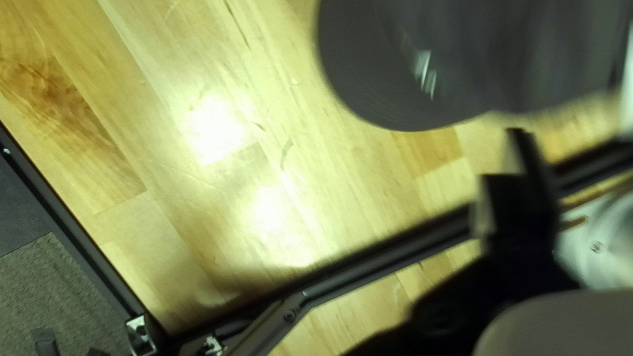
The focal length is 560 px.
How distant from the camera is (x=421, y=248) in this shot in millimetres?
407

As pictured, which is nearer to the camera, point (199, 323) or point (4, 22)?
point (4, 22)

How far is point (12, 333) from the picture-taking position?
109.8cm

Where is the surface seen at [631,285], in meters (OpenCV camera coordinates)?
(0.236, 0.081, 0.394)

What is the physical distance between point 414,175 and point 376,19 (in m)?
0.108

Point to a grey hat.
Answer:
(486, 3)

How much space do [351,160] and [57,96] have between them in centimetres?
18.7

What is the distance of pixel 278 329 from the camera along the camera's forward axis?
0.402m

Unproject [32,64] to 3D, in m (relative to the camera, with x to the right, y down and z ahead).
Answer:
(-0.169, -0.068, 0.365)

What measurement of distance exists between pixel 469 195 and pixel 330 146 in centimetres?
10.5

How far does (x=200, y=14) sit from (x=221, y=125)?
0.228 ft

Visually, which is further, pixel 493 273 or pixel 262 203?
pixel 262 203

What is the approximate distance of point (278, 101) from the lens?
1.224ft

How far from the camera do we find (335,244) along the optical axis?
40.7 centimetres

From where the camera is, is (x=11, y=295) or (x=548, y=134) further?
(x=11, y=295)

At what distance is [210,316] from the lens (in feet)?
1.411

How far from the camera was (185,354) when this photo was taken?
432 millimetres

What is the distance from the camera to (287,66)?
36.6cm
